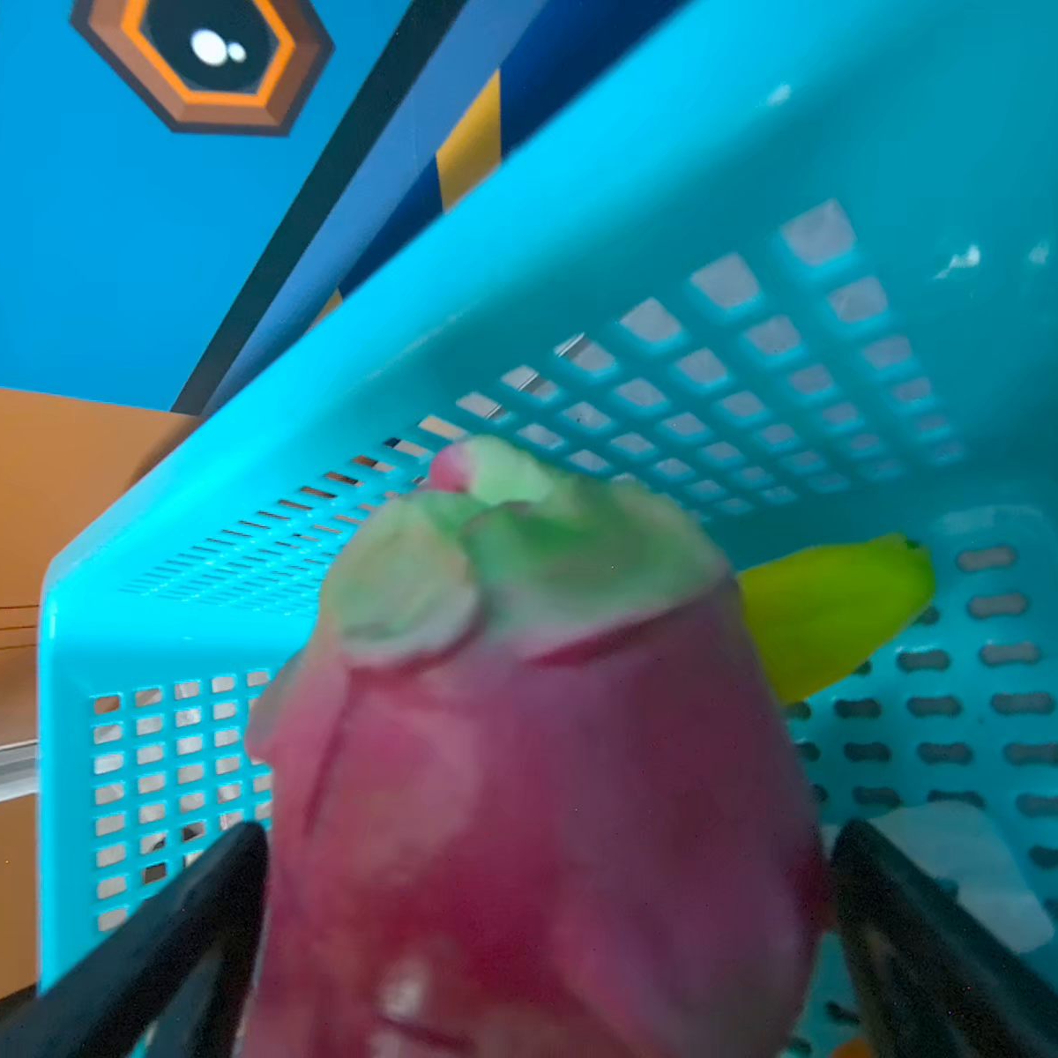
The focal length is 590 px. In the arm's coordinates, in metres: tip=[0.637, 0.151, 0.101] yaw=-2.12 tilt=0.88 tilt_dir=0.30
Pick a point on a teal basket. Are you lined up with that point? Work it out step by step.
Teal basket: at (847, 182)
Going straight down, the gripper lands at: (542, 851)
Error right in the image ≈ 0.051 m
Error up in the image ≈ 0.077 m
Image right, in the arm's axes = (cos(yaw), sin(yaw)) = (cos(-2.12), sin(-2.12)) = (-0.522, -0.853)
Image up, in the arm's axes = (-sin(yaw), cos(yaw)) = (0.853, -0.522)
Move = error right * image right + error up * image up = 0.051 * (-0.522, -0.853) + 0.077 * (0.853, -0.522) = (0.039, -0.084) m
New position = tip + move = (0.637, 0.151) + (0.039, -0.084) = (0.676, 0.067) m
Length of the move = sqrt(0.039^2 + (-0.084)^2) = 0.093 m
Lined up (within 0.02 m)? 0.093 >= 0.02, so no
